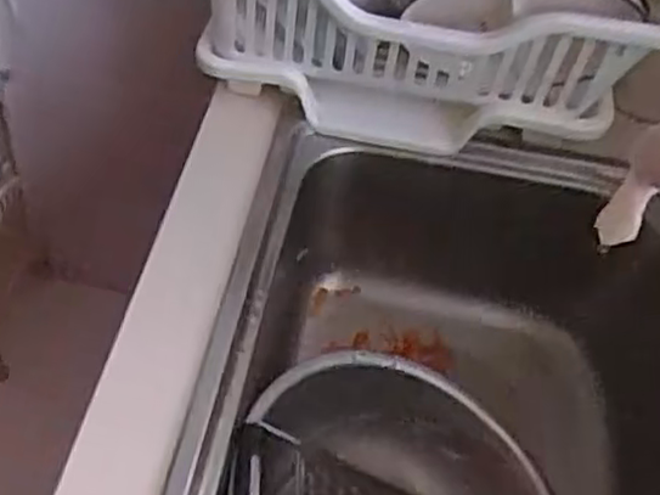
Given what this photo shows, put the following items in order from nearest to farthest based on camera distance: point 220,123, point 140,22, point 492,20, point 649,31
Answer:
point 649,31, point 492,20, point 220,123, point 140,22

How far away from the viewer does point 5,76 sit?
3.970ft

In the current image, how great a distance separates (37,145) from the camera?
4.474ft

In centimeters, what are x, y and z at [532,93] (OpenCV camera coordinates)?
(18.9, -14.8, 80.4)

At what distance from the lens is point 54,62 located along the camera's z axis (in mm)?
1237

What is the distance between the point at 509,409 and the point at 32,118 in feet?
2.915

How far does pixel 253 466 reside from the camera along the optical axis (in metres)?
0.637

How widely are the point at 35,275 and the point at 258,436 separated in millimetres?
1060

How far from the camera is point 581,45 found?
73.4 cm

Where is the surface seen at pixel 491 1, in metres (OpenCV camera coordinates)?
(0.145, -0.226, 0.761)

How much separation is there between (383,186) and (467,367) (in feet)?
0.763

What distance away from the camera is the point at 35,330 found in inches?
58.46

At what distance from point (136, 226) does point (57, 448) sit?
45.5cm

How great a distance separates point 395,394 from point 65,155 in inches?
32.48

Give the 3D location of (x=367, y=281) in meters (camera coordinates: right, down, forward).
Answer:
(0.039, 0.038, 0.944)

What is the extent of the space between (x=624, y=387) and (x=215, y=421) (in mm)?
476

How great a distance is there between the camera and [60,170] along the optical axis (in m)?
1.390

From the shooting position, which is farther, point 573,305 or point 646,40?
point 573,305

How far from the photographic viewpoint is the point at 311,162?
0.872 meters

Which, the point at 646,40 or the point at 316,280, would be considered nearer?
the point at 646,40

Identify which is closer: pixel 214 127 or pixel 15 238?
pixel 214 127

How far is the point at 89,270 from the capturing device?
157.8 cm

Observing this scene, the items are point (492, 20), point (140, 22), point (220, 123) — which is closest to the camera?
point (492, 20)
